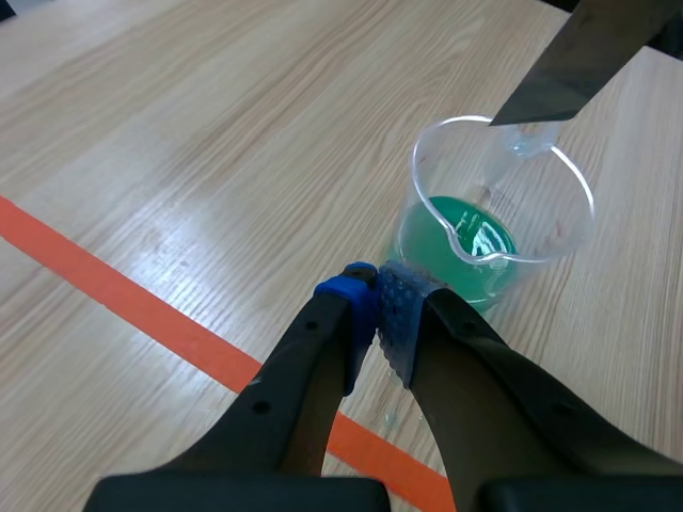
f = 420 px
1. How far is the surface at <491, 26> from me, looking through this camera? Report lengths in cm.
Its depth is about 43.8 centimeters.
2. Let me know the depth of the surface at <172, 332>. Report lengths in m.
The camera is 0.231 meters from the surface at <172, 332>.
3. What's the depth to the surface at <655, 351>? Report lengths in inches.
The depth is 10.5 inches.
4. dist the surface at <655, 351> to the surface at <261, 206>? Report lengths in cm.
Just about 27.3 centimeters.
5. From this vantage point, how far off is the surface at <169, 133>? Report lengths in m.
Somewhere near 0.303 meters.
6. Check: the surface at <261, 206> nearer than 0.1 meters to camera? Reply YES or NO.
NO
